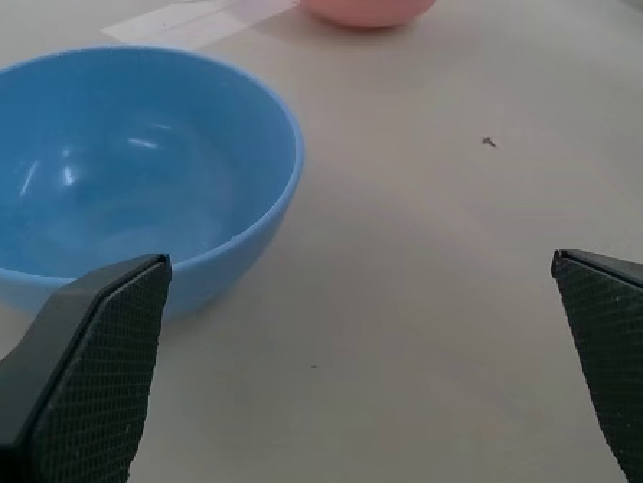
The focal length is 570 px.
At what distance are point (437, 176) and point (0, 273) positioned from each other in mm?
210

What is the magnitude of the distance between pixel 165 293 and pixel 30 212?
6.45 inches

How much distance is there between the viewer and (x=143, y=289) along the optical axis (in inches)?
3.47

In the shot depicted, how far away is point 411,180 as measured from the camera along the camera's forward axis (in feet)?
0.956

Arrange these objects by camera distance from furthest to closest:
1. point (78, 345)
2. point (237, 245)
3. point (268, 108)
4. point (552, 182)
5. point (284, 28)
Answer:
point (284, 28) > point (552, 182) > point (268, 108) > point (237, 245) > point (78, 345)

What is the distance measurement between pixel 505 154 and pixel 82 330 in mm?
285

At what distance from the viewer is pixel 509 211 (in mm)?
284

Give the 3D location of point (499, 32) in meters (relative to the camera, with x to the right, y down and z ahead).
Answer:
(0.131, -0.154, 0.414)

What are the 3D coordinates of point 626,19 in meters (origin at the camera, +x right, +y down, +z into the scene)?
(0.249, -0.182, 0.457)

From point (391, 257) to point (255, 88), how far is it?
0.303 ft

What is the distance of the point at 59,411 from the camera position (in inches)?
2.42

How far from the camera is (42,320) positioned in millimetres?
72

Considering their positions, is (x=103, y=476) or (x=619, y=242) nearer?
(x=103, y=476)

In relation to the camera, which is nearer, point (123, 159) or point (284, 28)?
point (123, 159)

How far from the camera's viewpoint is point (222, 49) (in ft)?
1.187

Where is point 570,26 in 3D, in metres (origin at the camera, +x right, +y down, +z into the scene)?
(0.194, -0.168, 0.437)

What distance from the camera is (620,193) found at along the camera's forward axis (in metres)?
0.303

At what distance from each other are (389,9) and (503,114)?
0.341 ft

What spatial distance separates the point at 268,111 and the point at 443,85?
0.551 feet

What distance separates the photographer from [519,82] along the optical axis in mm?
368

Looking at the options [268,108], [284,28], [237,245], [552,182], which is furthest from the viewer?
[284,28]

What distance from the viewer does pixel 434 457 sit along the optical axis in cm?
18.4

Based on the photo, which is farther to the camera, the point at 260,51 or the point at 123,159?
the point at 260,51
